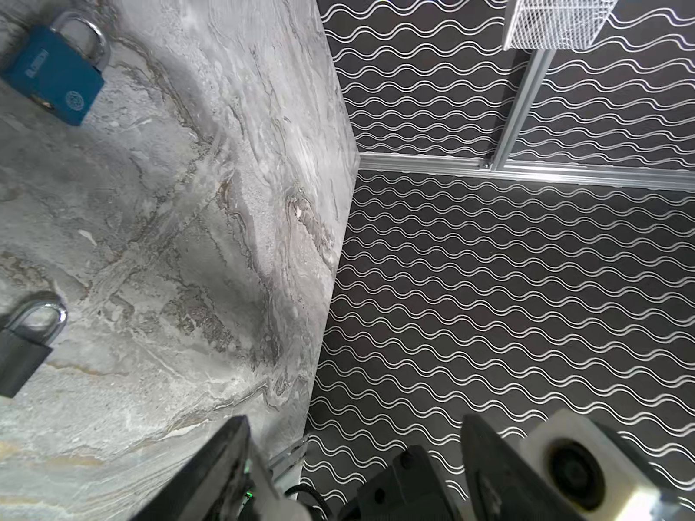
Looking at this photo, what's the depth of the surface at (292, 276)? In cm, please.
52.9

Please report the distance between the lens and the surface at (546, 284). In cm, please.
69.2

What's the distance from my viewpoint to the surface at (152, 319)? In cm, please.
27.1

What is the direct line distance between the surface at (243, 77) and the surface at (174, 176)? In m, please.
0.148

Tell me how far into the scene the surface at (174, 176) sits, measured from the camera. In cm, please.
26.7

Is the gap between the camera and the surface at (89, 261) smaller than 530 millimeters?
Yes

